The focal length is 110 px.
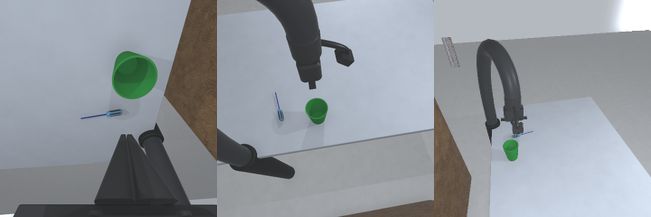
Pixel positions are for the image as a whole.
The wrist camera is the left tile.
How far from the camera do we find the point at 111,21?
215 millimetres

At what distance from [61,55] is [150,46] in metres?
0.189

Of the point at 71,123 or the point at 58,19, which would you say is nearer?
the point at 58,19

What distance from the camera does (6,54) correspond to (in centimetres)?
24.7

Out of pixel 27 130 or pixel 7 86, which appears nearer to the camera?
pixel 7 86

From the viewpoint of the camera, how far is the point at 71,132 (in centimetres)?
39.4

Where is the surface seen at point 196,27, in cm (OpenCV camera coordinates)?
(47.0, -42.9, 59.0)

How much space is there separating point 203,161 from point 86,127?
2747 millimetres

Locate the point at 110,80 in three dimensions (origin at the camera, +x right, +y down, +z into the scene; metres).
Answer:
(0.005, -0.069, 0.285)

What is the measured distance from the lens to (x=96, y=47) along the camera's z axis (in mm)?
240

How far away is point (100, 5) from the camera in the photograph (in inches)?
7.91

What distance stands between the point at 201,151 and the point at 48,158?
239.4 cm

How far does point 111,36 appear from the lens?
0.229 metres

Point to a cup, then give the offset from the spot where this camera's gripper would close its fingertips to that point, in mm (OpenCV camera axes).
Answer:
(134, 75), offset (43, -99, 162)

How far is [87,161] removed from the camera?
51.2 centimetres

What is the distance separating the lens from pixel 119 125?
37.9cm

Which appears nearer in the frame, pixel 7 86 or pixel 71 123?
pixel 7 86

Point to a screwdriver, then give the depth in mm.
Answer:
(109, 114), 330 mm

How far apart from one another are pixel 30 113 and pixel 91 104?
0.180 metres
